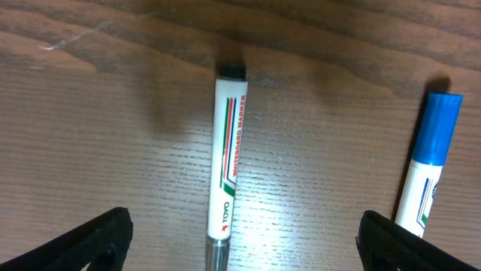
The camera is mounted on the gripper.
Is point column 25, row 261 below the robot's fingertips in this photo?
Yes.
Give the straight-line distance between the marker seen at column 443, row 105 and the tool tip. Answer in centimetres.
12.0 centimetres.
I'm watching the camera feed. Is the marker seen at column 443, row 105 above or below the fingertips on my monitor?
Above.
